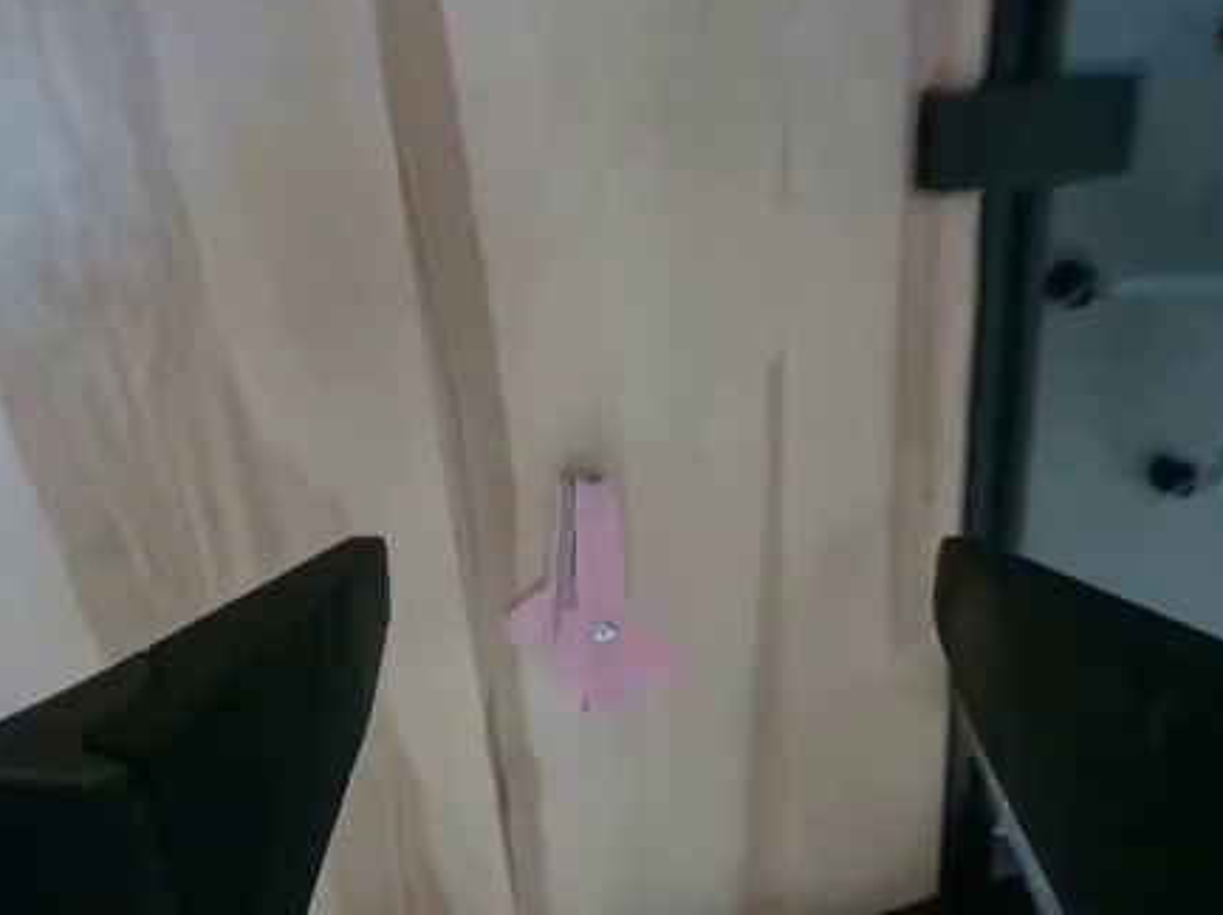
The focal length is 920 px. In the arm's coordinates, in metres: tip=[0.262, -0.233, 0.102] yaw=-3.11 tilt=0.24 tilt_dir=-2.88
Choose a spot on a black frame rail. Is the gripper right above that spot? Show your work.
Black frame rail: pixel (1004, 323)
Where the gripper would land: (520, 363)
Offset right in the picture ≈ 0.130 m
Offset up in the picture ≈ 0.002 m
Picture right, in the arm's axes = (cos(yaw), sin(yaw)) = (cos(-3.11), sin(-3.11)) = (-1.000, -0.032)
Picture up, in the arm's axes = (-sin(yaw), cos(yaw)) = (0.032, -1.000)
Move = offset right × picture right + offset up × picture up = 0.130 × (-1.000, -0.032) + 0.002 × (0.032, -1.000) = (-0.130, -0.006) m
Target = tip + move = (0.262, -0.233) + (-0.130, -0.006) = (0.132, -0.239) m
Distance to move = √((-0.130)² + (-0.006)²) = 0.130 m
Lined up (within 0.02 m)? 0.130 ≥ 0.02, so no
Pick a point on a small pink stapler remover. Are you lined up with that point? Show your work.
Small pink stapler remover: pixel (586, 628)
Where the gripper would land: (520, 363)
Offset right in the picture ≈ 0.016 m
Offset up in the picture ≈ -0.075 m
Picture right, in the arm's axes = (cos(yaw), sin(yaw)) = (cos(-3.11), sin(-3.11)) = (-1.000, -0.032)
Picture up, in the arm's axes = (-sin(yaw), cos(yaw)) = (0.032, -1.000)
Move = offset right × picture right + offset up × picture up = 0.016 × (-1.000, -0.032) + (-0.075) × (0.032, -1.000) = (-0.018, 0.074) m
Target = tip + move = (0.262, -0.233) + (-0.018, 0.074) = (0.244, -0.159) m
Distance to move = √((-0.018)² + 0.074²) = 0.076 m
Lined up (within 0.02 m)? 0.076 ≥ 0.02, so no
